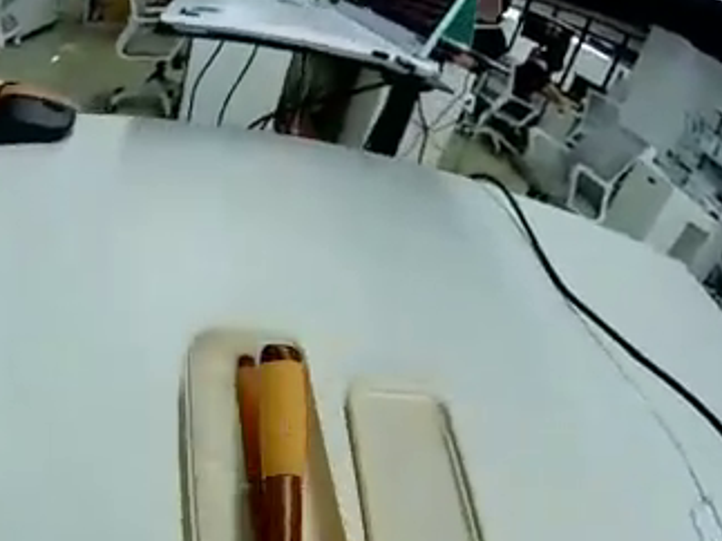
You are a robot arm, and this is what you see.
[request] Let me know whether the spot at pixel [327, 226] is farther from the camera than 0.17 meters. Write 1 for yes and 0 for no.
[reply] 1
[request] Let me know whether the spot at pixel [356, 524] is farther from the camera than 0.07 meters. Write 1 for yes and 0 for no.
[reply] 1
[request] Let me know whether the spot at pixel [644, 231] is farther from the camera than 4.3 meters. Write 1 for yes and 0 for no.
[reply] 0
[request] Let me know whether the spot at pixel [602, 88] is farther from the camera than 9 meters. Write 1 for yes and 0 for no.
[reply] 0
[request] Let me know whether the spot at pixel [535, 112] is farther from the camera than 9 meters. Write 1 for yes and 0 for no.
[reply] 0
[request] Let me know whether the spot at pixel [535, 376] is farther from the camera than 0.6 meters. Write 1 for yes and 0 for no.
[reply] 0
